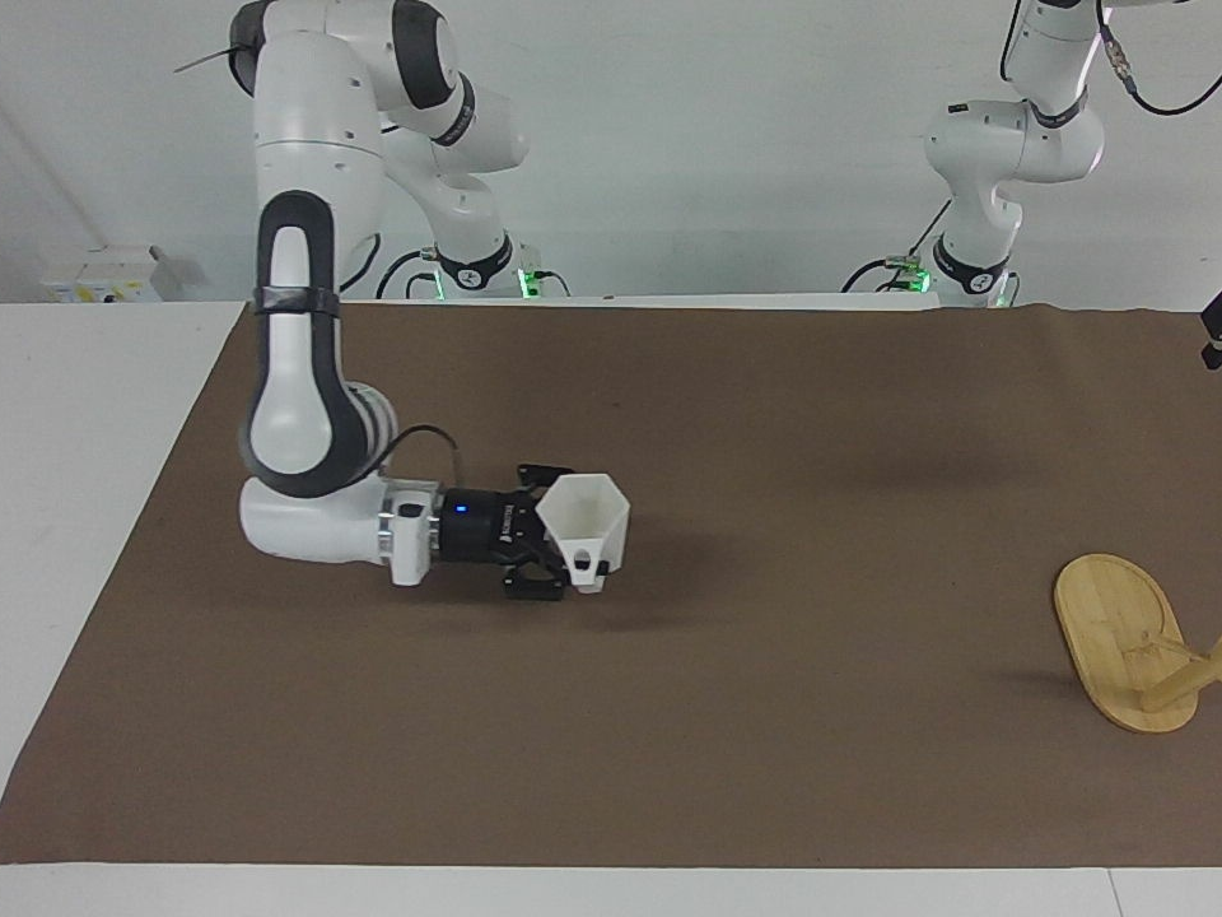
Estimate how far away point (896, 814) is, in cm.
81.3
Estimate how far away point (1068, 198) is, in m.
1.843
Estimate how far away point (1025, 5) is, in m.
0.960
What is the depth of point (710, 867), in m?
0.782
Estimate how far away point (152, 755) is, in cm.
83.5
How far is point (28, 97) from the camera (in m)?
1.548
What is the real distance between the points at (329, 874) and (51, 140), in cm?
168.5
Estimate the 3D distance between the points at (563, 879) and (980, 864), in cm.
41.8
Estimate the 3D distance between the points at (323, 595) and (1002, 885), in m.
0.816
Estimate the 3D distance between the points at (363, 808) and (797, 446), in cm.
67.2
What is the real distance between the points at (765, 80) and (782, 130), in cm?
12.0
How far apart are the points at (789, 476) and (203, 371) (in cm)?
87.1
